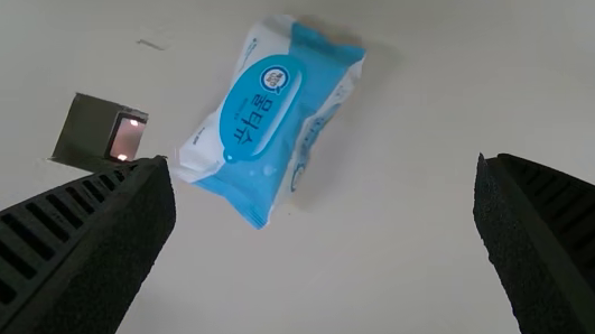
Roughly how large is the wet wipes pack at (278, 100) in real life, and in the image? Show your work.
True size ≈ 14.5 cm
Opposite edges: (222, 195), (319, 33)
Size in the image = √((319 - 222)² + (195 - 33)²) = 189 px
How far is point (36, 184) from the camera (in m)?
0.364
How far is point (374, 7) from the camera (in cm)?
36.3
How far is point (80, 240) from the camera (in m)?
0.079
